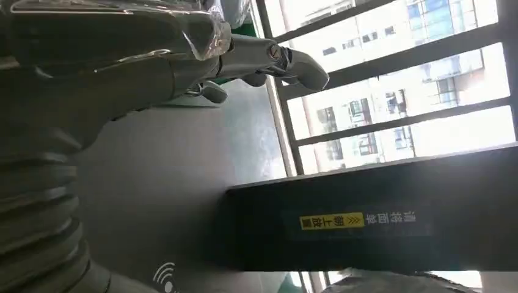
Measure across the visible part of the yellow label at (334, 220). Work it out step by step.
Physical span ≈ 8.6 cm
Edges: (300, 223), (363, 219)
Span in pixels = sqrt((363 - 300)^2 + (223 - 219)^2) = 63 px
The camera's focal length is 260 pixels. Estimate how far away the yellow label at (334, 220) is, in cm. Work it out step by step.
Distance from the camera = focal length * physical span / span in pixels = 260 * 8.6 / 63 = 35.5 cm
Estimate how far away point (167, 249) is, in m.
0.282
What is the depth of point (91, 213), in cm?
20.7
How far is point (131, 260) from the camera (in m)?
0.234
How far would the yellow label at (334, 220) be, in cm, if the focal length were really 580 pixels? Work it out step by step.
Distance from the camera = focal length * physical span / span in pixels = 580 * 8.6 / 63 = 79.2 cm
